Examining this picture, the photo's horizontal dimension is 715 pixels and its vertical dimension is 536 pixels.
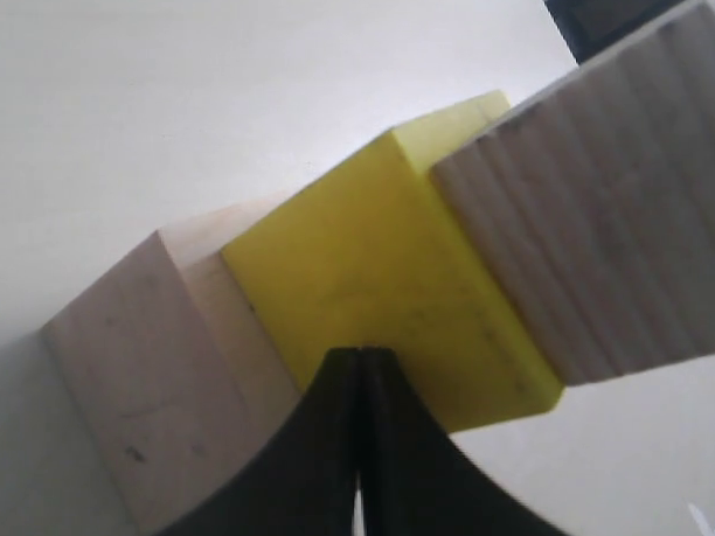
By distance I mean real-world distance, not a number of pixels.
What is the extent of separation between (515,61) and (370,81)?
0.286 meters

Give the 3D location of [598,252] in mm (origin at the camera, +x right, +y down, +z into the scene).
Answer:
(35, -2, 83)

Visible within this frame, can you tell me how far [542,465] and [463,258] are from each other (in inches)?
11.94

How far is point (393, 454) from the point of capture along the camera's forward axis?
0.259 ft

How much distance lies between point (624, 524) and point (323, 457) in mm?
399

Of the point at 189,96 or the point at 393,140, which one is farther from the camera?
the point at 189,96

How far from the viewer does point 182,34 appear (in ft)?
0.872

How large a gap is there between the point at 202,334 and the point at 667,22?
10.1 cm

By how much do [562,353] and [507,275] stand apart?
15mm

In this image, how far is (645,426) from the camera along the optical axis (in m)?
0.487

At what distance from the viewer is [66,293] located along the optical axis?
0.189 m

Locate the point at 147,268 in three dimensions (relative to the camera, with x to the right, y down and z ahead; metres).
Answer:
(-0.047, 0.000, 0.129)

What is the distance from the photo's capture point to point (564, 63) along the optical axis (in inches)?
28.65

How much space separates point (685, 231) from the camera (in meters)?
0.076

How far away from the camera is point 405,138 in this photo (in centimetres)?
9.2

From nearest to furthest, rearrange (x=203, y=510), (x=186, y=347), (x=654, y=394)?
(x=203, y=510) → (x=186, y=347) → (x=654, y=394)

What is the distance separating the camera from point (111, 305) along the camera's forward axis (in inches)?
5.71

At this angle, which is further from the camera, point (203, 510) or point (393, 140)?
point (393, 140)

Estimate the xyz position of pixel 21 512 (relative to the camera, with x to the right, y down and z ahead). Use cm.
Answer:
(-9.1, 6.6, 16.1)

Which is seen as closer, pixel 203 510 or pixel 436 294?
pixel 203 510

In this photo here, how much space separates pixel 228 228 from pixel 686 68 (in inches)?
3.81

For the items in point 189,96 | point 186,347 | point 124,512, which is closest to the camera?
point 186,347

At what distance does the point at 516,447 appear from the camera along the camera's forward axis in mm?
342
